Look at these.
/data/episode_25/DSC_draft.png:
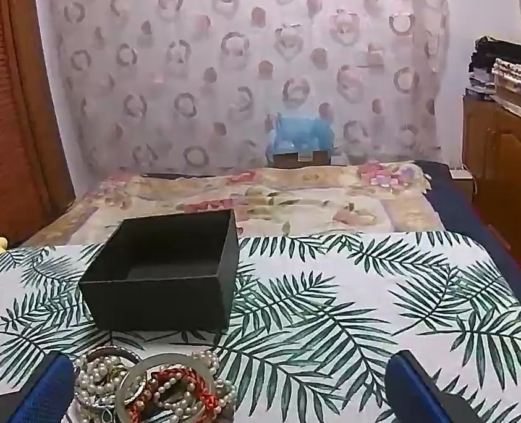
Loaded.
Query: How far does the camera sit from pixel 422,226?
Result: 41.8 inches
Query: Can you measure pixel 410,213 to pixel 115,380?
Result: 42.1 inches
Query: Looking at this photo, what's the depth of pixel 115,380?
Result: 10.2 inches
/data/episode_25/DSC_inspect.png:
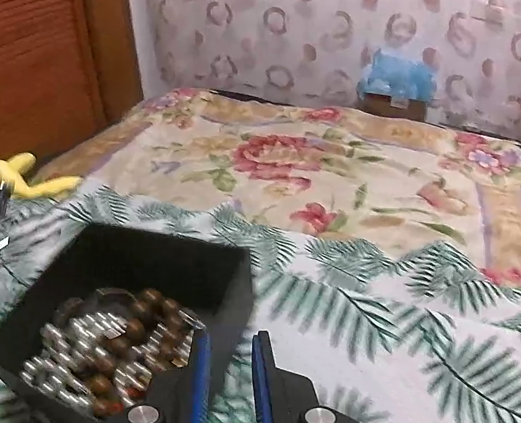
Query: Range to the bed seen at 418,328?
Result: 9.4 inches
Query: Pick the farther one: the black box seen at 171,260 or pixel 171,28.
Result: pixel 171,28
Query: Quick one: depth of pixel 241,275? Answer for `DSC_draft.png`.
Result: 15.5 inches
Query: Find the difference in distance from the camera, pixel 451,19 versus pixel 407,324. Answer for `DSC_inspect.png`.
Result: 49.9 inches
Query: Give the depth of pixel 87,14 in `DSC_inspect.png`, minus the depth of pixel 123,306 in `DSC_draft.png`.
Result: 31.4 inches
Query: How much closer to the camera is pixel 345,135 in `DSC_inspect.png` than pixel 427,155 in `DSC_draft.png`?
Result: 36.8 inches
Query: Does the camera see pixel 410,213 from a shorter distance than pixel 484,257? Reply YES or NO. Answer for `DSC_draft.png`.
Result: NO
